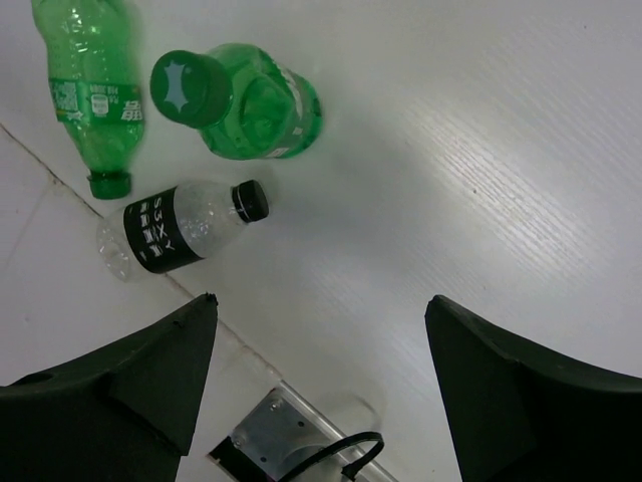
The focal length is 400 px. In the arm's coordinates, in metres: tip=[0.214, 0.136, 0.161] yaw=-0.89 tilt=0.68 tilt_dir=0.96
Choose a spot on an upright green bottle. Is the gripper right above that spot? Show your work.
Upright green bottle: at (240, 100)
Spot straight below the gripper: (371, 228)
Offset right in the image ~ -0.049 m
Offset up in the image ~ 0.081 m
Image right, in the arm's axes = (cos(yaw), sin(yaw)) = (cos(-0.89), sin(-0.89)) = (0.629, -0.777)
Image up, in the arm's axes = (-sin(yaw), cos(yaw)) = (0.777, 0.629)
Move = offset right * image right + offset up * image up = -0.049 * (0.629, -0.777) + 0.081 * (0.777, 0.629) = (0.032, 0.089) m
Goal = tip + move = (0.214, 0.136) + (0.032, 0.089) = (0.246, 0.225) m
Length of the move = sqrt(0.032**2 + 0.089**2) = 0.095 m
Lined up (within 0.02 m)? 0.095 >= 0.02, so no
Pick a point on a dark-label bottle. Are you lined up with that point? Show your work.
Dark-label bottle: at (181, 231)
Spot straight below the gripper: (371, 228)
Offset right in the image ~ -0.134 m
Offset up in the image ~ 0.003 m
Image right, in the arm's axes = (cos(yaw), sin(yaw)) = (cos(-0.89), sin(-0.89)) = (0.629, -0.777)
Image up, in the arm's axes = (-sin(yaw), cos(yaw)) = (0.777, 0.629)
Move = offset right * image right + offset up * image up = -0.134 * (0.629, -0.777) + 0.003 * (0.777, 0.629) = (-0.082, 0.106) m
Goal = tip + move = (0.214, 0.136) + (-0.082, 0.106) = (0.132, 0.242) m
Length of the move = sqrt((-0.082)**2 + 0.106**2) = 0.134 m
Lined up (within 0.02 m)? 0.134 >= 0.02, so no
